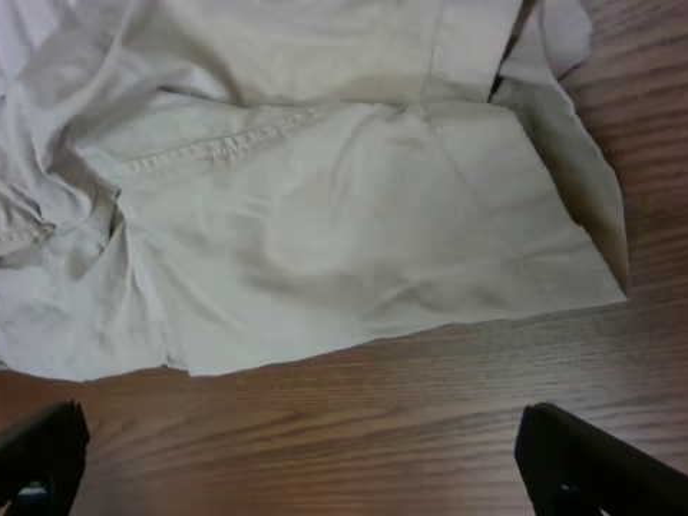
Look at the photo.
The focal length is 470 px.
how far away is the point at x=403, y=406 from the camera in this shot
(Unit: m) Roughly is fine. Digits only.
0.29
What's the range from the camera to the point at x=35, y=235? (Unit: m) Roughly is fine. Digits only.
0.29
Camera-wise, the point at x=602, y=314 or the point at x=238, y=354, which is closer?
point at x=602, y=314
For this image, determine the depth of the point at x=338, y=109. (Unit: m) Roughly is fine. Digits only.
0.23
What's the camera depth reading for the point at x=440, y=159? (Unit: m) Roughly is fine. Digits only.
0.22
what is distance of the point at x=541, y=188 to the camera
(Unit: m) Roughly is fine. Digits only.
0.20
How far is the point at x=403, y=406 from the point at x=238, y=354? (Unit: m) Roughly is fine. Digits only.
0.11
How distant is the point at x=541, y=188 from the point at x=35, y=235? (Unit: m) Roughly is fine. Digits only.
0.30
